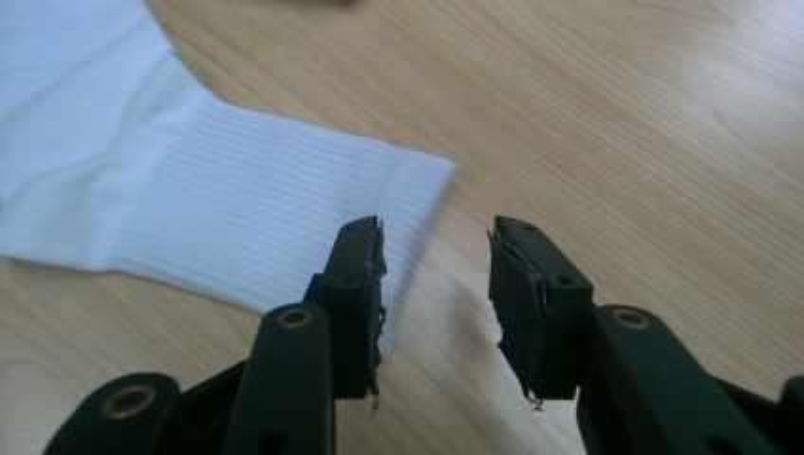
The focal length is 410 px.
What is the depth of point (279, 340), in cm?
6.3
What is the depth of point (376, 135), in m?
0.160
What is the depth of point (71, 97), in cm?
16.4
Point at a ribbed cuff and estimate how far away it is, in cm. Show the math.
Pixel: (264, 179)
Edges: (255, 310), (306, 125)
Apparent size = sqrt((306 - 255)^2 + (310 - 125)^2) = 192 px
Actual size ≈ 6.9 cm
Distance from the camera = focal length * actual size / apparent size = 410 * 6.9 / 192 = 14.7 cm
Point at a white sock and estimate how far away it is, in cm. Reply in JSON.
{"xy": [182, 190], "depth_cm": 14.9}
